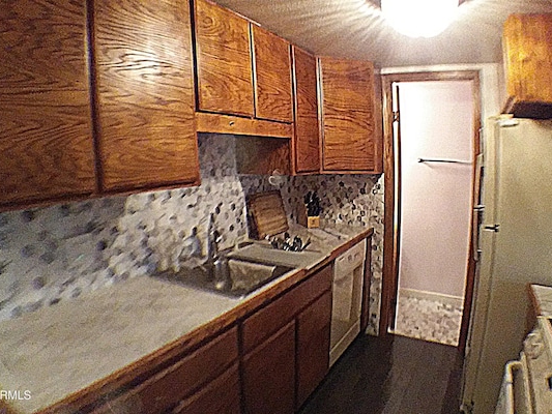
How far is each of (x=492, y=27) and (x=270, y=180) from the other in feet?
5.21

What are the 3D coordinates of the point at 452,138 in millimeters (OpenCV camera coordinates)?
(1640, -641, 3393)

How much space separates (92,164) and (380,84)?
7.22 ft

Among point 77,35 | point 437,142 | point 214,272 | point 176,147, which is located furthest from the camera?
point 437,142

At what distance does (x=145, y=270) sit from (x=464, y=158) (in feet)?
9.63

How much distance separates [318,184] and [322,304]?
1.18 m

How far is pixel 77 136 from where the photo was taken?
112cm

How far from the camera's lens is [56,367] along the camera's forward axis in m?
1.06

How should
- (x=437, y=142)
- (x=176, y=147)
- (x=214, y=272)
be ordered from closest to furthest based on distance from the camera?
(x=176, y=147)
(x=214, y=272)
(x=437, y=142)

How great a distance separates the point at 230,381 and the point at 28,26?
4.30 feet

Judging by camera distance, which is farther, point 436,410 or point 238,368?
point 436,410

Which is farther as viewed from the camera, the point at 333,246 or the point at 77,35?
the point at 333,246

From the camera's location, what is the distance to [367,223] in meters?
2.90

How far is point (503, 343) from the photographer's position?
1825 millimetres

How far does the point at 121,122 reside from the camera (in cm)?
122

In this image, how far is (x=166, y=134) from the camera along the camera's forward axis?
137 centimetres

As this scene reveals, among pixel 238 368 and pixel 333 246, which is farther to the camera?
pixel 333 246

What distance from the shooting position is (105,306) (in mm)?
1462

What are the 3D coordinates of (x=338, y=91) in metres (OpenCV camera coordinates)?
(0.41, -0.76, 2.44)

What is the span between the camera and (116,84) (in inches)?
47.3

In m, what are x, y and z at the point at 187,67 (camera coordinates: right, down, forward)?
(-0.33, -0.53, 1.44)

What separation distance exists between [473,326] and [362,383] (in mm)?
800

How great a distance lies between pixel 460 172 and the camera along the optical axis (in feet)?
11.2
